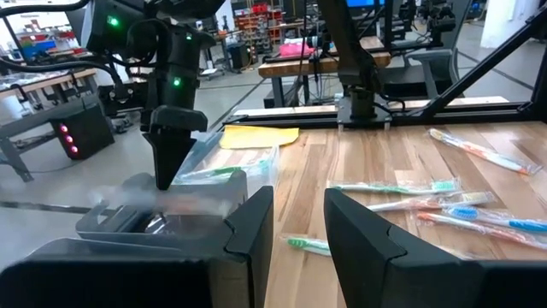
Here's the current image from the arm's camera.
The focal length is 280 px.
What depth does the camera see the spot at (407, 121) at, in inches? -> The camera is 27.2 inches from the spot at (407, 121).
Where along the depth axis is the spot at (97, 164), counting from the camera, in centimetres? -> Approximately 310.0 centimetres.
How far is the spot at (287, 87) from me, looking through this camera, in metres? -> 2.344 metres from the camera.
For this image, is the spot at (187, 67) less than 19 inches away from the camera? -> yes
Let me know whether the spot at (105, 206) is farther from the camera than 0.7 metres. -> no
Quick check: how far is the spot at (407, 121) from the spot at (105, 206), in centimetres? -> They're about 66.7 centimetres apart.
